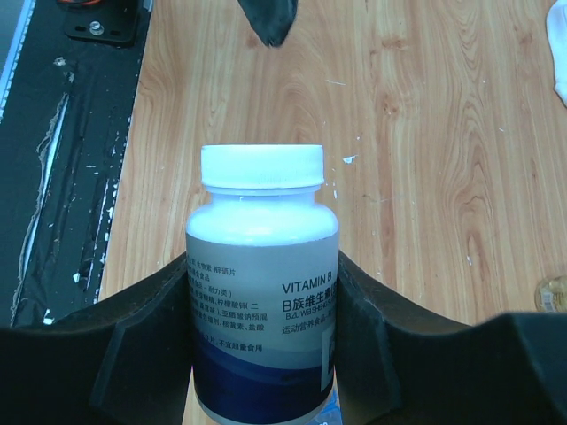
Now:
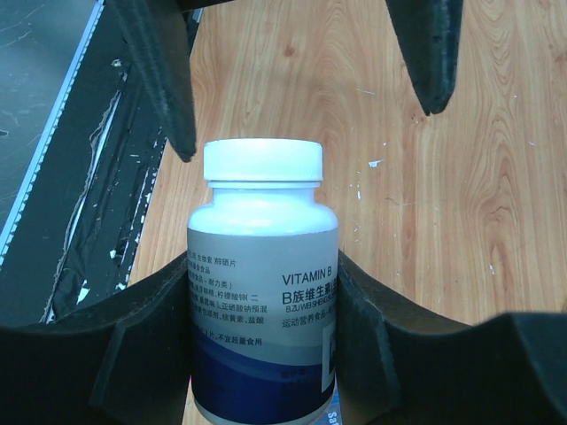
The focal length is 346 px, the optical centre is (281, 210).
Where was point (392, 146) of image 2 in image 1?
[366, 140]
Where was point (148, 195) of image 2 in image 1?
[110, 209]
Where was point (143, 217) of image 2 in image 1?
[107, 234]
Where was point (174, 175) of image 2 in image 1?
[138, 186]
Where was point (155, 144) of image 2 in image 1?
[113, 152]
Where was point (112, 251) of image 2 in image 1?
[76, 275]
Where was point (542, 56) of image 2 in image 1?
[508, 38]
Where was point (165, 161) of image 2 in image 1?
[126, 170]
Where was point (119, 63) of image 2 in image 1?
[62, 61]
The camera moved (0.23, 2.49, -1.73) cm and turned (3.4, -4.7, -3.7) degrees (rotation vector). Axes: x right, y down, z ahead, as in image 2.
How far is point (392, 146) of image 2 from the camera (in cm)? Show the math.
In image 1: (366, 140)
Lens distortion: small
Corrected for the turn = (366, 140) rotated by (-3.4, 4.7, 3.7) degrees = (400, 166)
Disparity in y = 166 - 146 = 20 px
Pixels from centre = 166 - 210 = -44 px
Depth = (focal length × move down - pixels from centre × move ahead) / disparity = (346 × 2.49 - (-44) × (-1.73)) / 20 = (861.54 - 76.12) / 20 = 785.42 / 20 = 39.3 cm
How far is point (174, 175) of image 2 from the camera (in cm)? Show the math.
In image 1: (138, 186)
Lens distortion: small
Corrected for the turn = (138, 186) rotated by (-3.4, 4.7, 3.7) degrees = (172, 199)
Disparity in y = 199 - 175 = 24 px
Pixels from centre = 199 - 210 = -11 px
Depth = (focal length × move down - pixels from centre × move ahead) / disparity = (346 × 2.49 - (-11) × (-1.73)) / 24 = (861.54 - 19.03) / 24 = 842.51 / 24 = 35.1 cm
